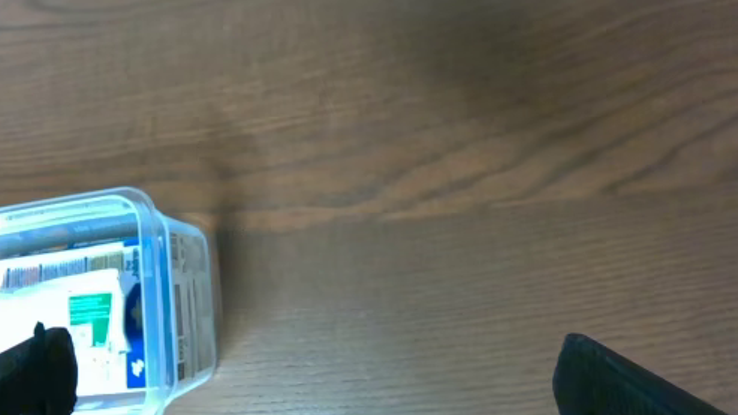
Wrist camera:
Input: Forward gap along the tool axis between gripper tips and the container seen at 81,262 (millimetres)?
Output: 197 mm ahead.
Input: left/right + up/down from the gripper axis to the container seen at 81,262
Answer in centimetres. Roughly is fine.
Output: The gripper should go 15 cm left and 10 cm down.
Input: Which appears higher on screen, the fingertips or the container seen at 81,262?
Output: The container seen at 81,262 is higher in the image.
